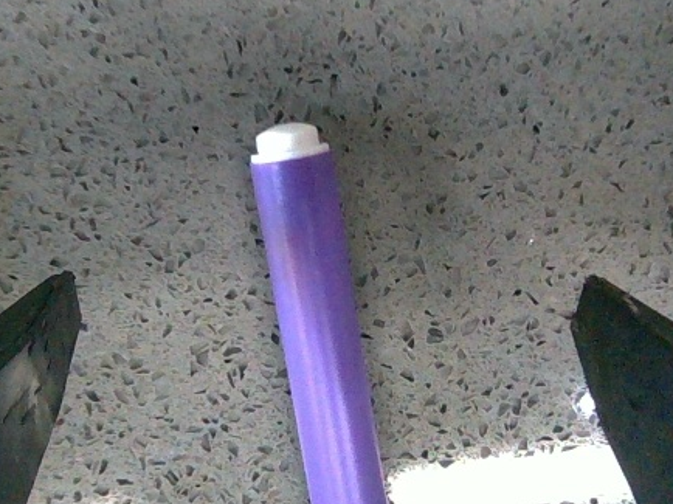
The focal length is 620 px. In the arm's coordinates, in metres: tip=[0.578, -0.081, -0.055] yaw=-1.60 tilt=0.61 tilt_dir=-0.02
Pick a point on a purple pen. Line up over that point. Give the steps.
Purple pen: pixel (315, 334)
Where the gripper would land: (311, 289)
Offset right in the picture ≈ 0.001 m
Offset up in the picture ≈ -0.008 m
Picture right, in the arm's axes = (cos(yaw), sin(yaw)) = (cos(-1.60), sin(-1.60)) = (-0.029, -1.000)
Picture up, in the arm's axes = (-sin(yaw), cos(yaw)) = (1.000, -0.029)
Move = offset right × picture right + offset up × picture up = 0.001 × (-0.029, -1.000) + (-0.008) × (1.000, -0.029) = (-0.008, -0.001) m
Goal = tip + move = (0.578, -0.081) + (-0.008, -0.001) = (0.570, -0.082) m
Distance to move = √((-0.008)² + (-0.001)²) = 0.008 m
Lined up before moving (within 0.02 m)? 0.008 < 0.02, so yes
